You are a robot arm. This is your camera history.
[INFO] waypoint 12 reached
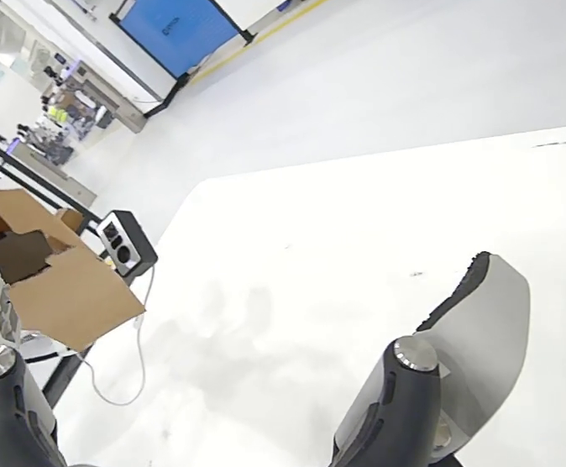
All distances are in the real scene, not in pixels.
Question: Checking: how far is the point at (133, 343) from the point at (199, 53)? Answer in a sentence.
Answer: Between the point at (133, 343) and the point at (199, 53), the distance is 152.5 inches.

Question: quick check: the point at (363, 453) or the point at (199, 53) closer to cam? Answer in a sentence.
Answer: Between the point at (363, 453) and the point at (199, 53), the one more in the foreground is the point at (363, 453).

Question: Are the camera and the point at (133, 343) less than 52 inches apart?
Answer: yes

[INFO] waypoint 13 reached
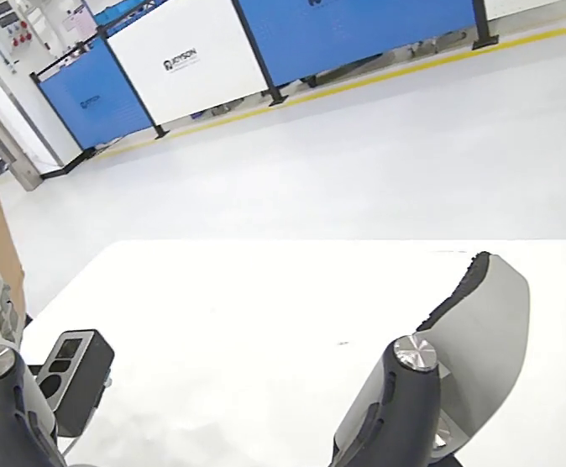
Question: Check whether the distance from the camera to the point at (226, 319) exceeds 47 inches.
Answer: no

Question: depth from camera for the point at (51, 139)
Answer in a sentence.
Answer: In this image, the depth of the point at (51, 139) is roughly 147.0 inches.

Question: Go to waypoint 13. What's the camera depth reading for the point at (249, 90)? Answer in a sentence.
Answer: The point at (249, 90) appears at a camera distance of 126.8 inches.

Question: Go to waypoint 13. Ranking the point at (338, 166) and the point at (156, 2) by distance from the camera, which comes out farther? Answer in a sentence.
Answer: Depth comparison of the point at (338, 166) and the point at (156, 2): the farther is the point at (156, 2).

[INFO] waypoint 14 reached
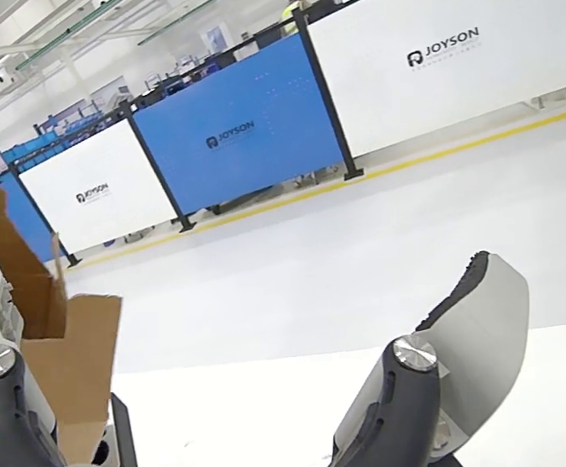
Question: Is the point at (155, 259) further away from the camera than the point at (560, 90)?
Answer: yes

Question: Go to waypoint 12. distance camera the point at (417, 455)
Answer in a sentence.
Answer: The point at (417, 455) sits 2.7 inches from the camera.

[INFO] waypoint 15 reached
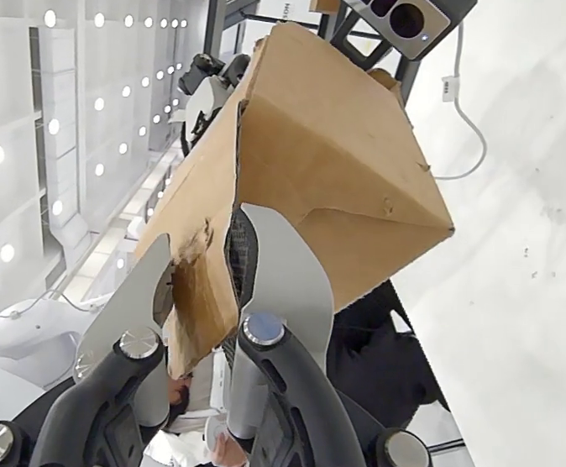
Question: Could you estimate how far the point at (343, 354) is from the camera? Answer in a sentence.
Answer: The point at (343, 354) appears at a camera distance of 37.6 inches.

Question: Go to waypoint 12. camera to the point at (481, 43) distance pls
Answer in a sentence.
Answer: The range from the camera to the point at (481, 43) is 62.9 inches.

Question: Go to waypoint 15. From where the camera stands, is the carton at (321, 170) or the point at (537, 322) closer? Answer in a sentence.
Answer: Out of the carton at (321, 170) and the point at (537, 322), closest to the camera is the carton at (321, 170).

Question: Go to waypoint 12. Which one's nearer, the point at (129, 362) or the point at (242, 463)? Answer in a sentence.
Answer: Depth-wise, of the point at (129, 362) and the point at (242, 463), the nearer is the point at (242, 463).

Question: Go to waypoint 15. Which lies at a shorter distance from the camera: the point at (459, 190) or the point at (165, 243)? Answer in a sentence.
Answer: Of the two, the point at (459, 190) and the point at (165, 243), the one nearest the camera is the point at (165, 243).

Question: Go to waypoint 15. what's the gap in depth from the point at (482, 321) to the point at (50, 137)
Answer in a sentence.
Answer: The point at (50, 137) is farther from the camera than the point at (482, 321) by 155.2 inches.

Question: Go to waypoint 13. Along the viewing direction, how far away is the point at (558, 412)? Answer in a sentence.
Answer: The estimated depth of the point at (558, 412) from the camera is 11.3 inches.

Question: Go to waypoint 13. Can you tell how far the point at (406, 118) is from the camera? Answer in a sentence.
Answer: Seen from the camera, the point at (406, 118) lies at a depth of 86.6 inches.

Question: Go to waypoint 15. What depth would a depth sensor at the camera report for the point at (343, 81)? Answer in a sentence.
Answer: The image puts the point at (343, 81) at a depth of 6.8 inches.

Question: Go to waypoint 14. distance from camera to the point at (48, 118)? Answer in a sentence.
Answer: Seen from the camera, the point at (48, 118) lies at a depth of 174.7 inches.

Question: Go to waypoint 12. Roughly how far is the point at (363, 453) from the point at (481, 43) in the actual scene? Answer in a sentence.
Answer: The vector from the point at (363, 453) to the point at (481, 43) has a length of 72.8 inches.

